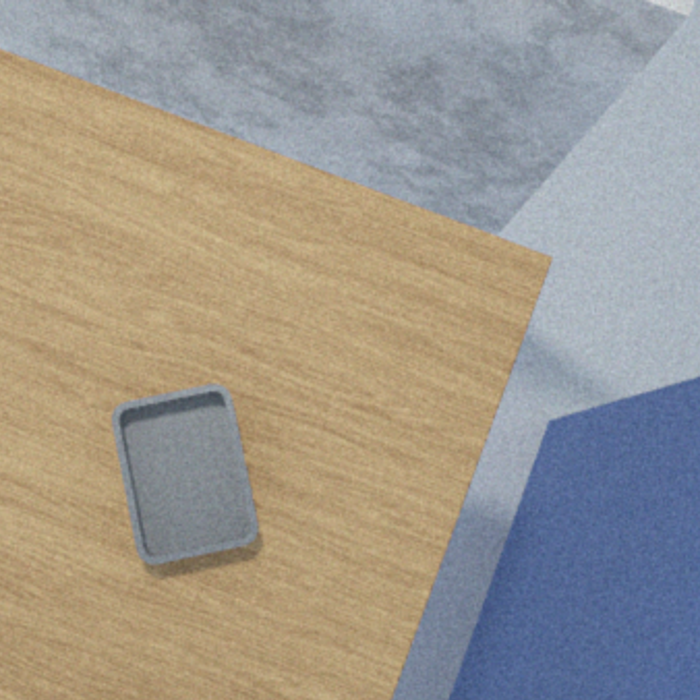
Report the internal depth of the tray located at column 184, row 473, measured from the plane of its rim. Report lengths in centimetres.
Roughly 2.6 cm
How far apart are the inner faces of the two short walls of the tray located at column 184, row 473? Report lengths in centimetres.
Roughly 13.6 cm
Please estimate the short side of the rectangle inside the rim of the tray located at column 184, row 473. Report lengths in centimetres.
Roughly 9.8 cm
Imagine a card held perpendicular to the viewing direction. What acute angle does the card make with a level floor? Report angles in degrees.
Roughly 11°
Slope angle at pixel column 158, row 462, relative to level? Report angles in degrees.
Roughly 0°
